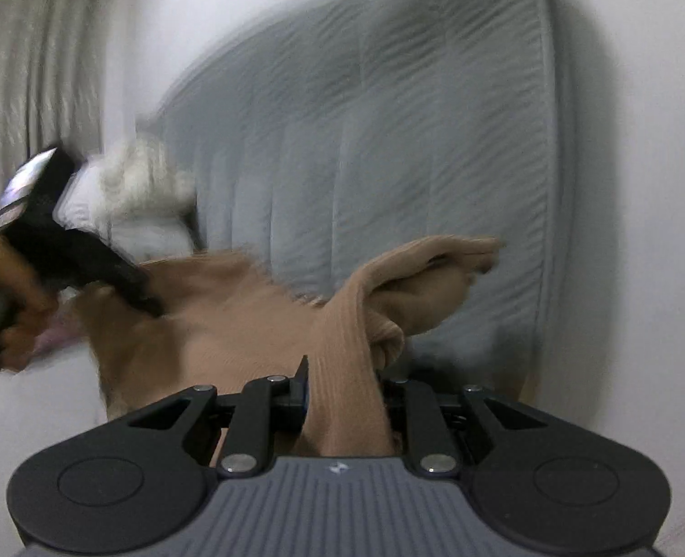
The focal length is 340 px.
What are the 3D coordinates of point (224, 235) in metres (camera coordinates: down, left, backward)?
(-0.090, 0.244, -0.667)

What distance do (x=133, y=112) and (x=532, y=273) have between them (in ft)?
7.923

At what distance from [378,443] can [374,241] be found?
13.33 inches

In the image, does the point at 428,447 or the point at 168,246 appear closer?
the point at 428,447

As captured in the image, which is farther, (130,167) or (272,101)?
(130,167)

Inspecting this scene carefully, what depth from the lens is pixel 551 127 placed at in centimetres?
27.2

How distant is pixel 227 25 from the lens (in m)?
0.807

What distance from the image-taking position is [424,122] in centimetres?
35.7

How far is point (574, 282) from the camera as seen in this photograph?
1.066ft

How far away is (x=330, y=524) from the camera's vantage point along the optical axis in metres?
0.041

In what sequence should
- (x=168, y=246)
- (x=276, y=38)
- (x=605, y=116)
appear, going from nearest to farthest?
(x=605, y=116) < (x=276, y=38) < (x=168, y=246)

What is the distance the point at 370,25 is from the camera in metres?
0.387

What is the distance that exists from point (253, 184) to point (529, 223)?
46.5 centimetres

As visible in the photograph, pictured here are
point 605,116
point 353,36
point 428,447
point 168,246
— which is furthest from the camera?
point 168,246

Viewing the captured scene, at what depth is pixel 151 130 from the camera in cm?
117.3

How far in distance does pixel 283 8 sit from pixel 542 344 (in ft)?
2.472

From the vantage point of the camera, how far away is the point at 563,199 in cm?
27.8

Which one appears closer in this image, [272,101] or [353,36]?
[353,36]

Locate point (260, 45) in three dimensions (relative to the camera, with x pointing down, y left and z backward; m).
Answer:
(-0.490, 0.173, -0.574)

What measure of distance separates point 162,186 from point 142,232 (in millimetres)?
112

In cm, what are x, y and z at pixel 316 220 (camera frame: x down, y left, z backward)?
(-8.2, 3.7, -47.2)

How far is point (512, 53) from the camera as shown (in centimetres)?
28.4

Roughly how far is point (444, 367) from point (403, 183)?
0.703 feet
